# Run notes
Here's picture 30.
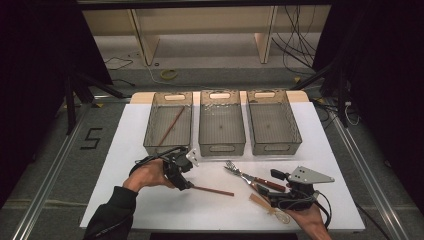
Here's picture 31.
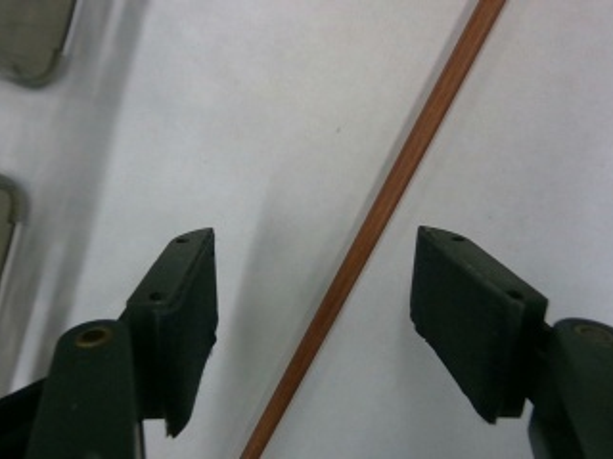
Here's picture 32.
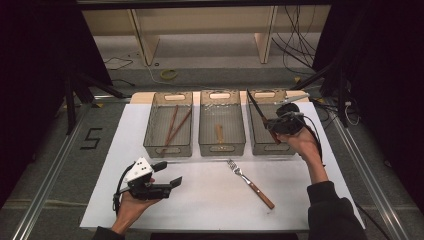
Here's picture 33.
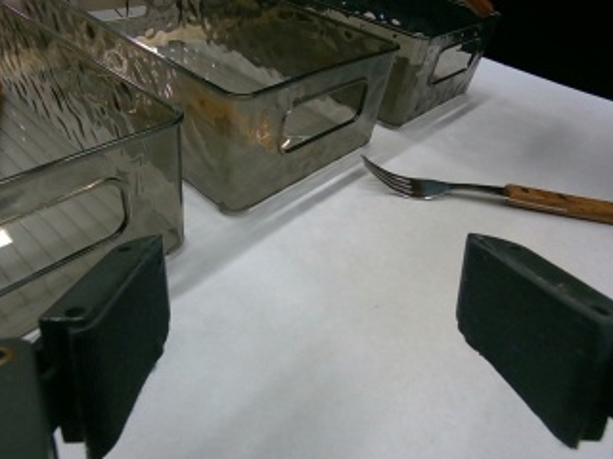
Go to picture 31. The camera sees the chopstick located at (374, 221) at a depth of 13.7 centimetres.
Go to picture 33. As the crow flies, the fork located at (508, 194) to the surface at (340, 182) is 11.5 centimetres.
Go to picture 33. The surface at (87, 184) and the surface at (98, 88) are 8.9 centimetres apart.
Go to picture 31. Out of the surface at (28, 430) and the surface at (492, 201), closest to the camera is the surface at (28, 430).
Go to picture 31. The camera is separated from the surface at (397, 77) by 13.8 centimetres.
